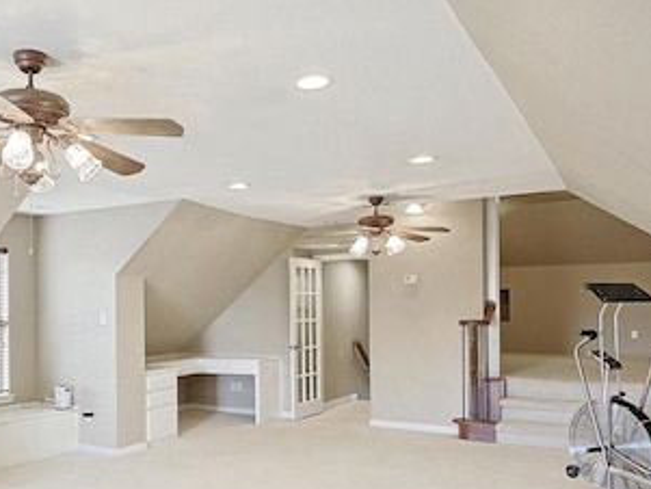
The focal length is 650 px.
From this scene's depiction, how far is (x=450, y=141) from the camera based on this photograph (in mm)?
4346

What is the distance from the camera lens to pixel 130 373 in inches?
237

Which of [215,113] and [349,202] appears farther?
[349,202]

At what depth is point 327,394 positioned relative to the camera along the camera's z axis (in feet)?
30.5

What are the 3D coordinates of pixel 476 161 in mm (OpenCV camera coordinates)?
(992, -549, 4946)

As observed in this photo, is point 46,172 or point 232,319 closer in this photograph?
point 46,172

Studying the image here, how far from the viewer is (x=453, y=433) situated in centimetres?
732

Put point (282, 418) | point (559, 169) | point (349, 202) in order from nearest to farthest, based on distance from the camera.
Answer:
point (559, 169)
point (349, 202)
point (282, 418)

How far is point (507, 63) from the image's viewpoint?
283 cm

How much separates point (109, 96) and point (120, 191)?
2.43 m

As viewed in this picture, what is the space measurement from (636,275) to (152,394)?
23.4 feet

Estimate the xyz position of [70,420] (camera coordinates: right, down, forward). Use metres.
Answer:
(-2.48, 1.72, 5.84)

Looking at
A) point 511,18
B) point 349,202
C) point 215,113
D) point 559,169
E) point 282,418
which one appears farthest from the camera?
point 282,418

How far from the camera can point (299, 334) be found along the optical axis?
8457mm

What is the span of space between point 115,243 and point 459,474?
364 centimetres

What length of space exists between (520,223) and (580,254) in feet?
3.57

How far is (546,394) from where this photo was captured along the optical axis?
7.56m

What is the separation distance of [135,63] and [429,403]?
230 inches

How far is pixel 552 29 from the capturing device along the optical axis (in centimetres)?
223

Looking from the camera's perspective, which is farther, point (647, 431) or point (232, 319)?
point (232, 319)

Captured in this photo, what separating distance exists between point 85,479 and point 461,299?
451 centimetres

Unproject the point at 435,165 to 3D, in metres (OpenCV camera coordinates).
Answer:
(0.74, -0.54, 5.04)

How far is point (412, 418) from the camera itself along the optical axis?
7609 mm
